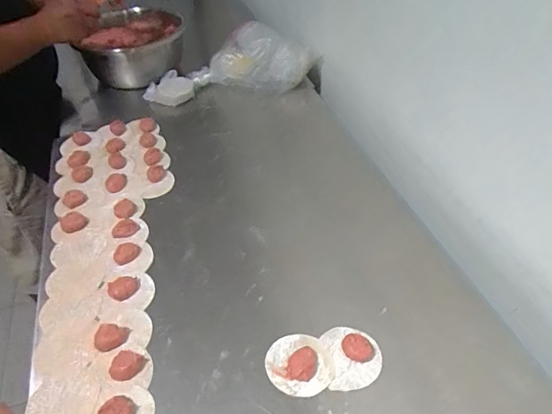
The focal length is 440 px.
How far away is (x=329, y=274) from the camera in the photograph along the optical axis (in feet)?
2.131

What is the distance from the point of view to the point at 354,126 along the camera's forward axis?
0.865 metres

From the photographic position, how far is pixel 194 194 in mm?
808

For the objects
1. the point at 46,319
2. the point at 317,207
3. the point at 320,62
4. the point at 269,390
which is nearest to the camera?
the point at 269,390

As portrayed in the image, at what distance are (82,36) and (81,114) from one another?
388 mm

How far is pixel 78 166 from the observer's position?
87.9 cm

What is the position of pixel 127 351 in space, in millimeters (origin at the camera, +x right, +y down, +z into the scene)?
(-189, 184, 558)

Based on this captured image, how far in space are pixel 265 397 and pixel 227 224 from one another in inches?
11.63

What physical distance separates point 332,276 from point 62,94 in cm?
101.7

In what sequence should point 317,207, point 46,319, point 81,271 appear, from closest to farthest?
point 46,319 < point 81,271 < point 317,207

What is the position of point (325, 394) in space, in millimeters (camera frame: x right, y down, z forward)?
(59, 224, 520)

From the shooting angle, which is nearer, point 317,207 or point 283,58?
point 317,207

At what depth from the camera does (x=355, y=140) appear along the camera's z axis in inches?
33.46

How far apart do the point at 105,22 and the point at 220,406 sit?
3.611 feet

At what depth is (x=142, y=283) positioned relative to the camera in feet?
2.125

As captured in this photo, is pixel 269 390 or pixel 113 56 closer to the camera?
pixel 269 390

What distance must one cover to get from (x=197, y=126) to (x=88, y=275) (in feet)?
1.526

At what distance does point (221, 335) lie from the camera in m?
0.585

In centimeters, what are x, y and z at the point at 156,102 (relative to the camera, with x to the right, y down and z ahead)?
(-29.4, -25.8, 107.3)

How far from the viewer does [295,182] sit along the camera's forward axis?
0.846 meters

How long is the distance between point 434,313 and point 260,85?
745 mm

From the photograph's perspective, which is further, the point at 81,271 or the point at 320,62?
the point at 320,62

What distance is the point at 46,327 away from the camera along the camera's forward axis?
59.9cm
